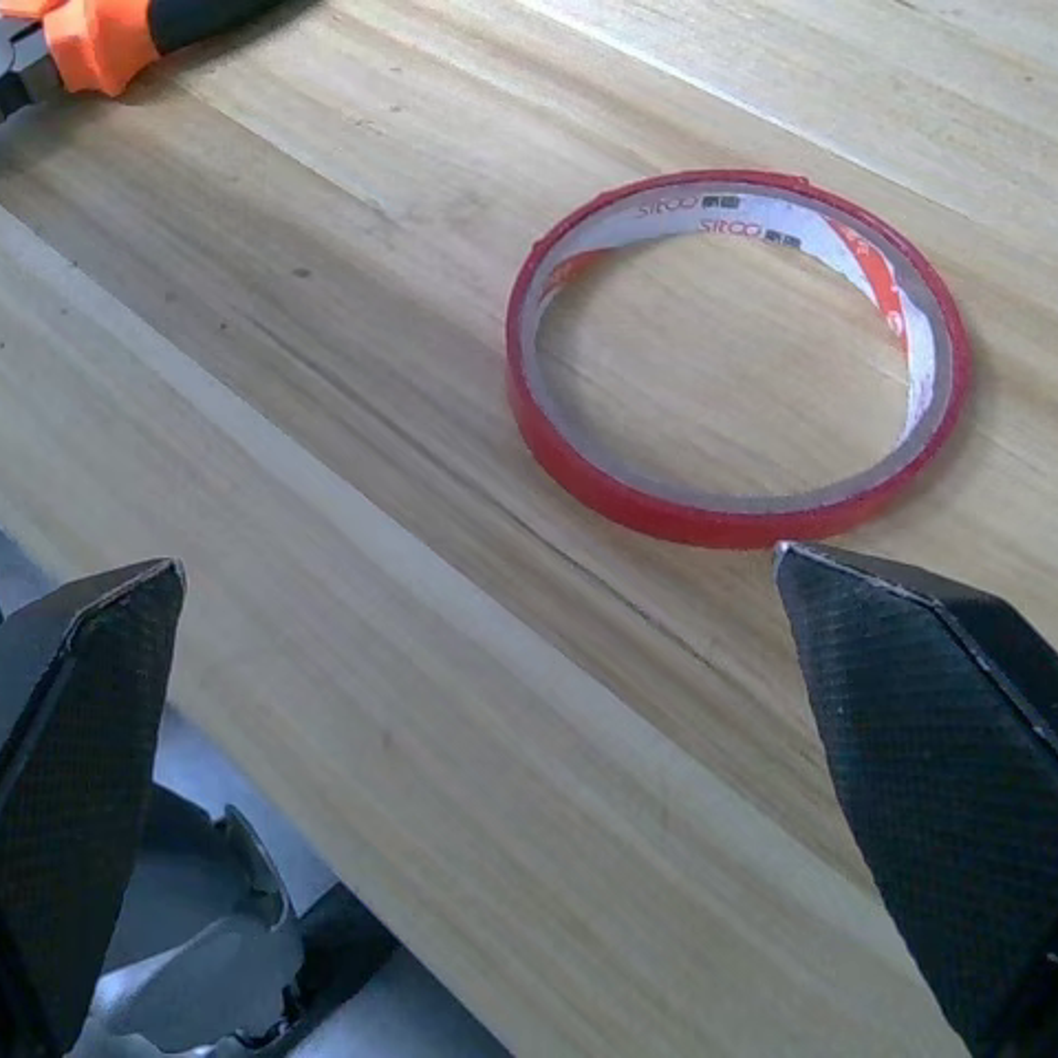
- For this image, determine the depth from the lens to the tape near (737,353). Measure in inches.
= 7.1
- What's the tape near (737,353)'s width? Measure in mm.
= 90
